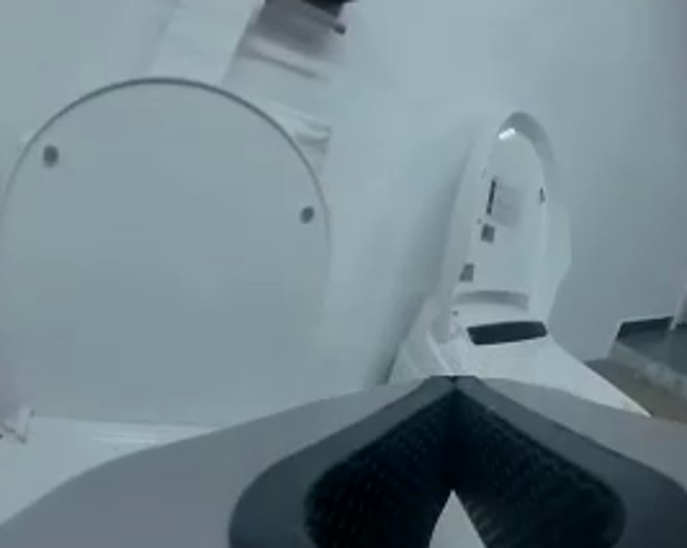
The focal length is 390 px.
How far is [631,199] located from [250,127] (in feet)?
4.93

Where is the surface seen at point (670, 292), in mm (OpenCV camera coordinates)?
(1834, 201, 1762)

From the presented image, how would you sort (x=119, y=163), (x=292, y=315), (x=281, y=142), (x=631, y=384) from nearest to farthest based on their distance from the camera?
(x=119, y=163) → (x=281, y=142) → (x=292, y=315) → (x=631, y=384)

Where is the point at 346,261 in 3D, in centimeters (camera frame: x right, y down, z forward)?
(0.5, -2.7, 85.3)

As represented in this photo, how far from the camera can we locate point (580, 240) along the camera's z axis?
1183mm

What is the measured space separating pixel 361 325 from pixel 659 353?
157.0cm

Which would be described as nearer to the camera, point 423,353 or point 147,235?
point 147,235

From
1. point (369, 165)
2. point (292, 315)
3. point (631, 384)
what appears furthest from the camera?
point (631, 384)

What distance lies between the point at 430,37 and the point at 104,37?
619mm

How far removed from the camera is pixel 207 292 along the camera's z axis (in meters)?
0.44

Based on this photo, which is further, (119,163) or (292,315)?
(292,315)

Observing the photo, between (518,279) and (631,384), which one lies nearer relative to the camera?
(518,279)

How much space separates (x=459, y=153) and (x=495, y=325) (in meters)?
0.41

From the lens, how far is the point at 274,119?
415 millimetres

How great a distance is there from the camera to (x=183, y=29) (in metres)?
0.49

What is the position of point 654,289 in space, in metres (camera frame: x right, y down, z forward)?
(1.582, 0.160, 1.632)

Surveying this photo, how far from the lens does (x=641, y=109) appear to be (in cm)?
109.4

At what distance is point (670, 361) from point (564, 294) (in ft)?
2.69

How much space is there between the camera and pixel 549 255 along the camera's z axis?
3.049 feet

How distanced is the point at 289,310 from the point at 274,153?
7.15 inches

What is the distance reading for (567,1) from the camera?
2.600ft

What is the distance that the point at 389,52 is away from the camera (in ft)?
2.30

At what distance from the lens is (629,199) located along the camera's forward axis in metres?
1.24
